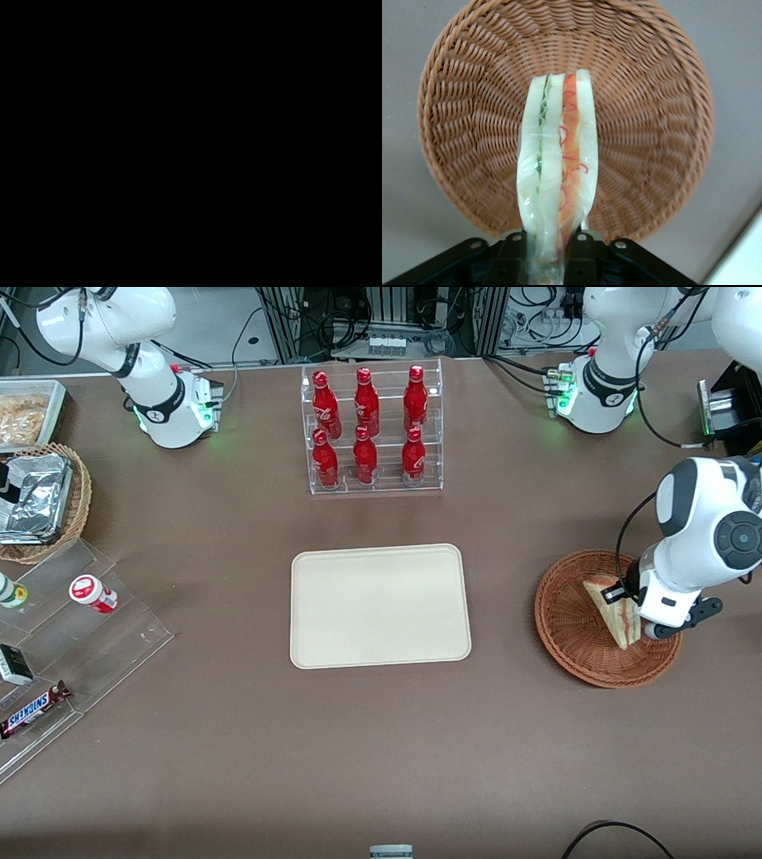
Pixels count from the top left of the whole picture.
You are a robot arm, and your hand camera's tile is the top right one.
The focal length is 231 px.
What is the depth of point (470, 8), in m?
0.193
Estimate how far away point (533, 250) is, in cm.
12.0
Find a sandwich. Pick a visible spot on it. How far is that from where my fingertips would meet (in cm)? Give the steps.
Where the fingertips would meet: pixel (556, 219), depth ≈ 16.3 cm
Sandwich: pixel (558, 167), depth ≈ 12.9 cm
Ahead = object depth − fingertip depth = 12.9 − 16.3 = -3.4 cm
Right of the fingertips ≈ 0.3 cm
Down from the fingertips ≈ -4.0 cm
Total distance = √(ahead² + right² + down²) = √((-3.4)² + 0.3² + (-4.0)²) = 5.3 cm
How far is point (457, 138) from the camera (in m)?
0.261
